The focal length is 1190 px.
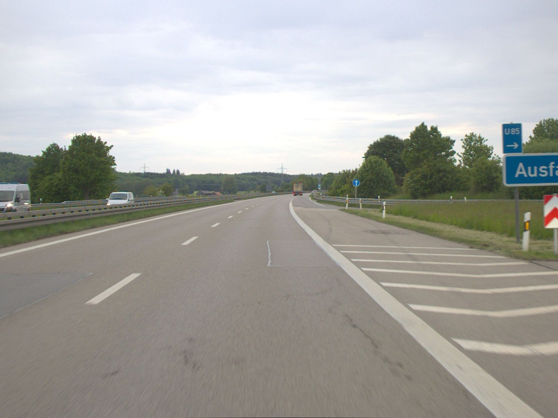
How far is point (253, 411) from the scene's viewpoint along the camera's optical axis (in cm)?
816

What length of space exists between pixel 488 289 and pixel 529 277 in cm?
295

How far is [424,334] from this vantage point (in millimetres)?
12575

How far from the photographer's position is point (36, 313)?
14.5 m

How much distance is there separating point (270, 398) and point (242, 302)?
7.40m

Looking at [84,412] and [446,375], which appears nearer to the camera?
[84,412]

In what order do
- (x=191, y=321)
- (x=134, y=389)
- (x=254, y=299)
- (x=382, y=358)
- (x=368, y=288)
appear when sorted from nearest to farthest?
1. (x=134, y=389)
2. (x=382, y=358)
3. (x=191, y=321)
4. (x=254, y=299)
5. (x=368, y=288)

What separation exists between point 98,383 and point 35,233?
2830 centimetres

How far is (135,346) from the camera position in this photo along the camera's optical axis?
1154 centimetres

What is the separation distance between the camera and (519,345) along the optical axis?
38.3ft

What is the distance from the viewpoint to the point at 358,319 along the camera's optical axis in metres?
14.0

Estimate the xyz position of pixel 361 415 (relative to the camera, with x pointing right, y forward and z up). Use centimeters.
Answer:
(56, 808, -138)

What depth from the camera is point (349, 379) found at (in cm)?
961

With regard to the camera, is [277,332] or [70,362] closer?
[70,362]

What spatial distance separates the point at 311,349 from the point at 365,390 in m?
2.33

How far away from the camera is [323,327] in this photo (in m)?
13.3

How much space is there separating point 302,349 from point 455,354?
1.46m

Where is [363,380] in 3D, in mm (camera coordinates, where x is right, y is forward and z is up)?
(673, 9499, -1356)

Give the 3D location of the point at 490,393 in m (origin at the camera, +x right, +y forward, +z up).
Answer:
(1.59, 8.98, -1.38)

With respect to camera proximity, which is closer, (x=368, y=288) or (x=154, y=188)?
(x=368, y=288)

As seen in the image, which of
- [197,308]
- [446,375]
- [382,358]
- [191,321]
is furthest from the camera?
[197,308]

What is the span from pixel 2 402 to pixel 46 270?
13929mm

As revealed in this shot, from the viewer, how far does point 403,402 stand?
8603 millimetres
